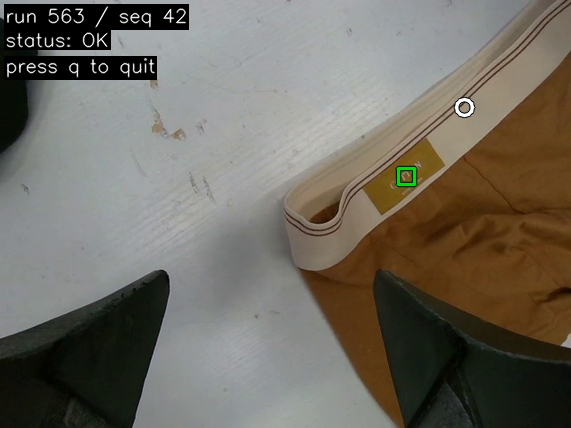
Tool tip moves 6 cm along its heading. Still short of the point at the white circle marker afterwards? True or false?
True

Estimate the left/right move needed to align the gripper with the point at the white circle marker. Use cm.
13.1 cm to the right

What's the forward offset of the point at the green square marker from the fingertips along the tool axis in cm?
9.9 cm

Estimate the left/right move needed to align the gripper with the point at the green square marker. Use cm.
8.8 cm to the right

